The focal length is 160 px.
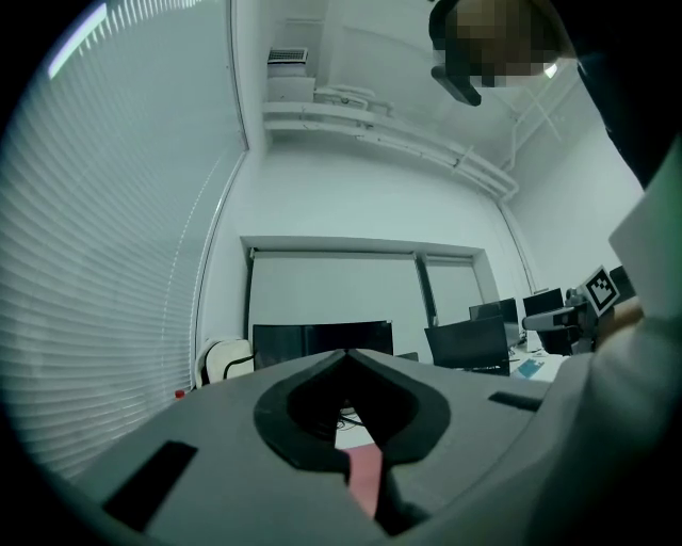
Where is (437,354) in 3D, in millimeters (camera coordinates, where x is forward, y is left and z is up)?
(684, -475, -408)

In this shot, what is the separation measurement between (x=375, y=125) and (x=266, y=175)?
117.2cm

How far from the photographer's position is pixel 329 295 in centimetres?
108.0

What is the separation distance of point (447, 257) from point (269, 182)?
177.2cm

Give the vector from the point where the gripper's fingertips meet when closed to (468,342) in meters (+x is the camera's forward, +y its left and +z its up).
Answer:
(0.456, -0.544, -0.254)

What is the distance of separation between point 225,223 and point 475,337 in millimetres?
1330

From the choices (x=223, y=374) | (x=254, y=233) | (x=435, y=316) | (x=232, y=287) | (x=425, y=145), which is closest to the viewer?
(x=223, y=374)

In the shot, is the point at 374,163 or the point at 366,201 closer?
the point at 366,201

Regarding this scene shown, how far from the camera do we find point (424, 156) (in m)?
1.420

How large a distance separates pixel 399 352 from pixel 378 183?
1.435 meters

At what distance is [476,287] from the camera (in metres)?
1.450

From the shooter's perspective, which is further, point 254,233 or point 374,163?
point 374,163

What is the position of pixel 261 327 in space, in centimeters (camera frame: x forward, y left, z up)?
(62.4, 34.0, -23.5)

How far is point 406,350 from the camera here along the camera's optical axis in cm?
104.4

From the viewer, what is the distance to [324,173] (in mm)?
1302

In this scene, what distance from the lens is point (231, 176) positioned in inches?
30.77

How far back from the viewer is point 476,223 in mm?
1537

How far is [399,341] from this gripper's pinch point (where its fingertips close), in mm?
1116

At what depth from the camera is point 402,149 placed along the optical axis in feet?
4.485

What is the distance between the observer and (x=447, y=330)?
2.097 feet

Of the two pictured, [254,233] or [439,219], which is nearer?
[254,233]

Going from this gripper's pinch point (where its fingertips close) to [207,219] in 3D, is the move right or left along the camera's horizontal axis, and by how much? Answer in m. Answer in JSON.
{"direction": "left", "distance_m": 0.649}

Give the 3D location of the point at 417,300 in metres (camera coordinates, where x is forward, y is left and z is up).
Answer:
(1.195, -0.593, -0.218)

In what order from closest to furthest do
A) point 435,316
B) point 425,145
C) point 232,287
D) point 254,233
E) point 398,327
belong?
1. point 232,287
2. point 254,233
3. point 398,327
4. point 435,316
5. point 425,145

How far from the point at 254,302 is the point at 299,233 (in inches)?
21.52

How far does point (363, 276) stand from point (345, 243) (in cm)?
27.6

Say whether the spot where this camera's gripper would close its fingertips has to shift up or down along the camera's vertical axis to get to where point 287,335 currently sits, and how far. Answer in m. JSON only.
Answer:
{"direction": "down", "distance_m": 0.211}
